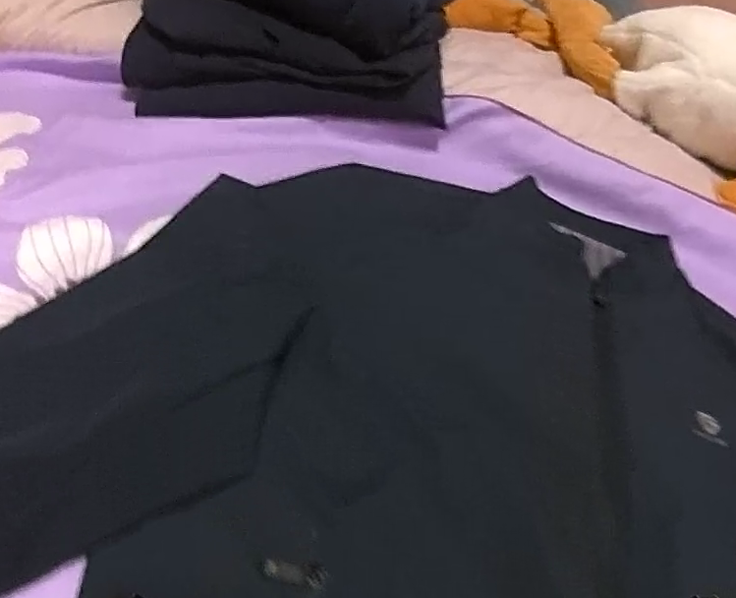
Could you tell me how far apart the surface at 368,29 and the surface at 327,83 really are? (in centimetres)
5.9 centimetres
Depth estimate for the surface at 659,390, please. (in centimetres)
39.5 centimetres
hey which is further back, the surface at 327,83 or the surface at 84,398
the surface at 327,83
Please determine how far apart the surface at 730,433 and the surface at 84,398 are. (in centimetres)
42.1 centimetres
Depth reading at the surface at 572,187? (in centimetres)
56.5 centimetres
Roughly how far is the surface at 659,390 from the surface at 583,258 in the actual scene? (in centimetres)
14.2 centimetres
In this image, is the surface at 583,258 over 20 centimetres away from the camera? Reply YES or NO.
YES
